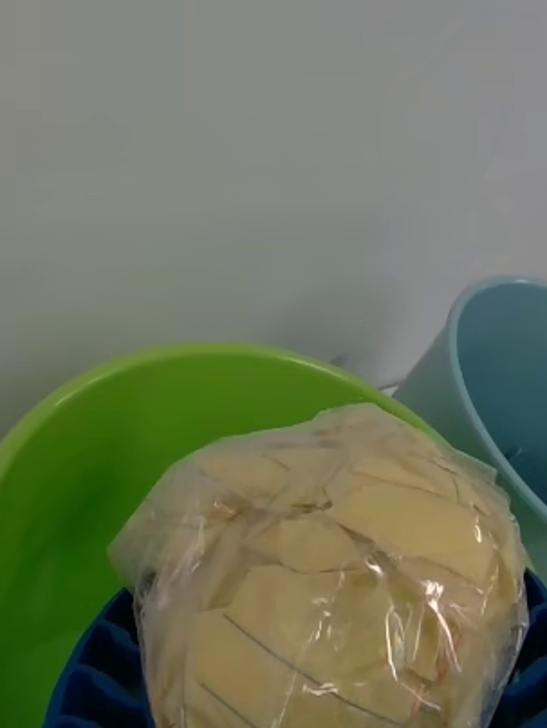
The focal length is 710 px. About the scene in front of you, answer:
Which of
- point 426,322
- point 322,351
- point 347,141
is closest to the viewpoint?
point 347,141

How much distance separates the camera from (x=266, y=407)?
247 mm

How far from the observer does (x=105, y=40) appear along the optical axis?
0.725 ft

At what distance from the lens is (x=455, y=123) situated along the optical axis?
34.6cm

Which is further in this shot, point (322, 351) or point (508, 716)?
point (322, 351)

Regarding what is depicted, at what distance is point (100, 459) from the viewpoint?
229 millimetres

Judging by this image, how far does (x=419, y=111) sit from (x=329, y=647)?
28.8 centimetres

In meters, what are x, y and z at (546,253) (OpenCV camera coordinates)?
(0.212, -0.086, 0.534)

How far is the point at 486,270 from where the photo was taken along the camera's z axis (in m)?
0.50

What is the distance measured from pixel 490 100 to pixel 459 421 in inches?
7.22

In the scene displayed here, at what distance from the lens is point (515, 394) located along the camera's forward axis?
38.4 centimetres

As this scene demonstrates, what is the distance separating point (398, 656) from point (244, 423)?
0.17 m

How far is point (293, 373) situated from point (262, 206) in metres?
0.11

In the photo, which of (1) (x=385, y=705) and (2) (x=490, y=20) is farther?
(2) (x=490, y=20)

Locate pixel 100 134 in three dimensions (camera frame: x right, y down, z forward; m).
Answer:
(-0.060, -0.079, 0.248)

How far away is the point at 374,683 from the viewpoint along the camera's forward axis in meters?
0.09

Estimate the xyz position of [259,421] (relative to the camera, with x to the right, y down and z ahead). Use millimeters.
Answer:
(-5, 20, 252)

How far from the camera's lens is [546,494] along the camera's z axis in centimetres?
40.5

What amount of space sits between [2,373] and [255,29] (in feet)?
0.59

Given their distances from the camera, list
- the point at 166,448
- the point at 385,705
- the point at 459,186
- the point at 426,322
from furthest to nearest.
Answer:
the point at 426,322, the point at 459,186, the point at 166,448, the point at 385,705

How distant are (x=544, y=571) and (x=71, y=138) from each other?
0.728 feet

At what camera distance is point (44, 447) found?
0.19 m

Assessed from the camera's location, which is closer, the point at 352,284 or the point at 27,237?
the point at 27,237
